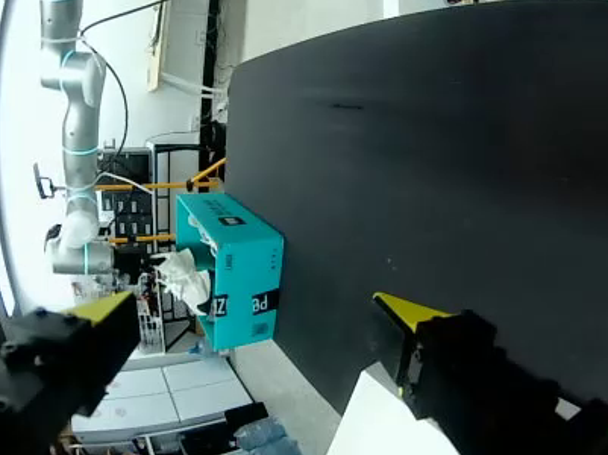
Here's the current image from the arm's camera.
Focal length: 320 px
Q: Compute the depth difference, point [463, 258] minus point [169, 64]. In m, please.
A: -2.57 m
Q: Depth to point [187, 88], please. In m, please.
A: 3.07 m
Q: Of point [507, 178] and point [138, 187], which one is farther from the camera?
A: Point [138, 187]
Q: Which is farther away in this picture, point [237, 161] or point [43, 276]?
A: Point [43, 276]
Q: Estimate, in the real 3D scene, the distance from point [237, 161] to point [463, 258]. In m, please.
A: 0.70 m
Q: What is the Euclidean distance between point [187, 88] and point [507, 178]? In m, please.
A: 3.47 m
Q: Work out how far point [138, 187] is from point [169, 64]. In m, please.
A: 1.53 m
